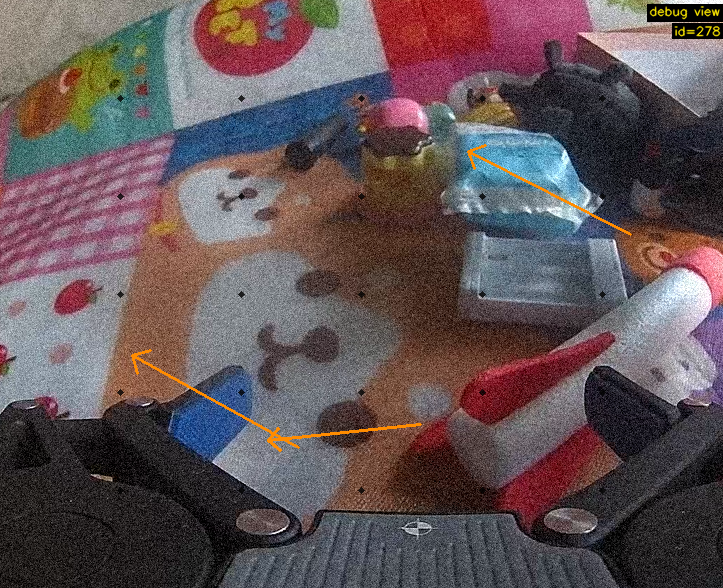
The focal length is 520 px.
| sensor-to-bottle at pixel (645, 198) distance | 11 inches |
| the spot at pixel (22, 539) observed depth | 2 inches |
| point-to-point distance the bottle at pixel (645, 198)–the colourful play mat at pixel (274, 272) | 9 inches |
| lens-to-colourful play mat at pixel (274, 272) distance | 11 inches |
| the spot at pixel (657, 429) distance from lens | 4 inches |
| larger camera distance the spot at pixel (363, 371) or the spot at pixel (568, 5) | the spot at pixel (568, 5) |
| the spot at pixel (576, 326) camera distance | 9 inches |
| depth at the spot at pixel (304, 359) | 9 inches |
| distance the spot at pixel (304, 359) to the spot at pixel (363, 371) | 1 inch |
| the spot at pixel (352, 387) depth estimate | 8 inches |
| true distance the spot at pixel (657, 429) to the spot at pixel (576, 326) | 5 inches |
